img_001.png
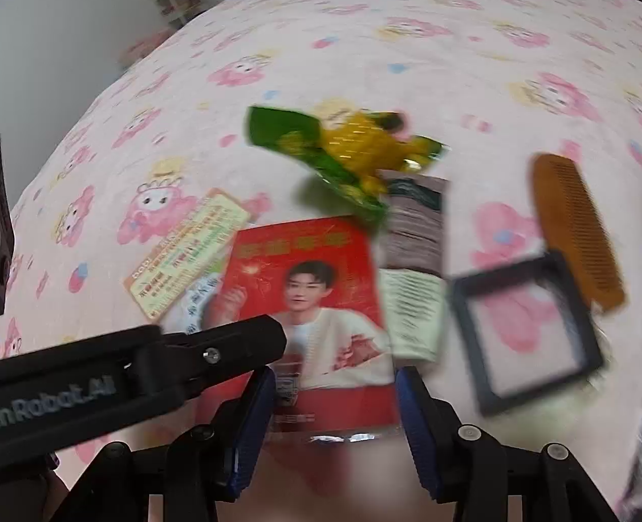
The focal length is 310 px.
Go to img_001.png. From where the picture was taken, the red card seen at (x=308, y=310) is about six inches away.
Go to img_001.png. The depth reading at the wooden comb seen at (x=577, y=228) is six inches.
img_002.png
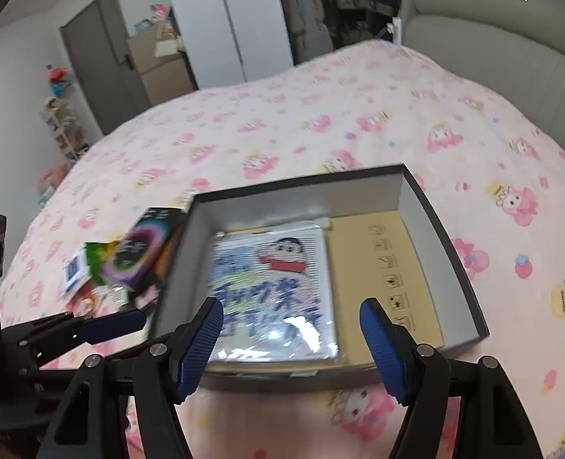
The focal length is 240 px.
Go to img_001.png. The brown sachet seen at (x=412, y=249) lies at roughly six inches from the camera.
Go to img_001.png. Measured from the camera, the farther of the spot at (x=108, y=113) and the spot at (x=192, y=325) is the spot at (x=108, y=113).
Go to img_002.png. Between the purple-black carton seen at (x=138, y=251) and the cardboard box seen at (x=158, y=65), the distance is seventy-eight inches.
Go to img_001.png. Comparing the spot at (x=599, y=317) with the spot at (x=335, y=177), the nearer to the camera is the spot at (x=599, y=317).
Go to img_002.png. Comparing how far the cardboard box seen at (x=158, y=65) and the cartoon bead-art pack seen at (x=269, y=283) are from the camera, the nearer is the cartoon bead-art pack.
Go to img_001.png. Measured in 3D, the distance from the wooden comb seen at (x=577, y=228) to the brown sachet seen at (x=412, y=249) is four inches.
